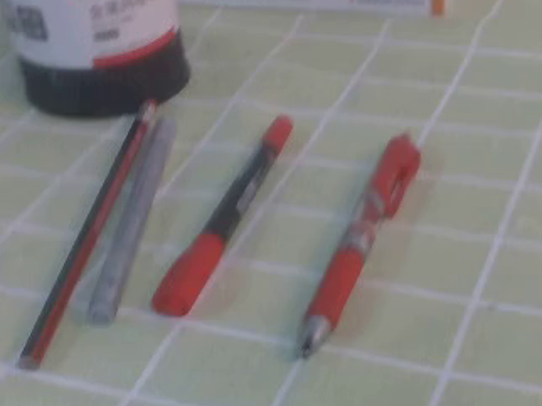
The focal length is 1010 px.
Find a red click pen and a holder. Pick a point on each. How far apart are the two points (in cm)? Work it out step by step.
Red click pen: pixel (357, 248), depth: about 37.1 cm
Holder: pixel (88, 31), depth: about 46.4 cm
Difference across the image: about 15.9 cm
Depth difference = 46.4 - 37.1 = 9.3 cm
Distance = sqrt(difference across the image^2 + depth difference^2) = sqrt(15.9^2 + 9.3^2) = 18.4 cm
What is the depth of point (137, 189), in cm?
41.9
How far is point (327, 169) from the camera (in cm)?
42.9
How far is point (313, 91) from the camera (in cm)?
48.0
